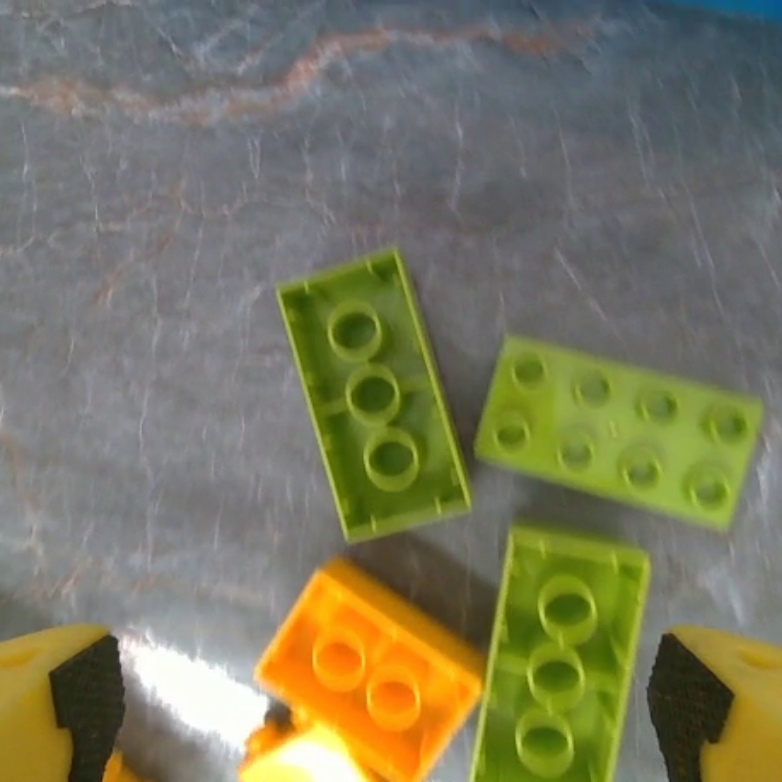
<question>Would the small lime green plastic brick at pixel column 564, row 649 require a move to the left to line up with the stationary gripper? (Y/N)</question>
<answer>Y.</answer>
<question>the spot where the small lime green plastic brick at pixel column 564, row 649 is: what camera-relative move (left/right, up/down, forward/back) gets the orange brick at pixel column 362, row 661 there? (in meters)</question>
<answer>Right 0.047 m, up 0.005 m, back 0.007 m.</answer>
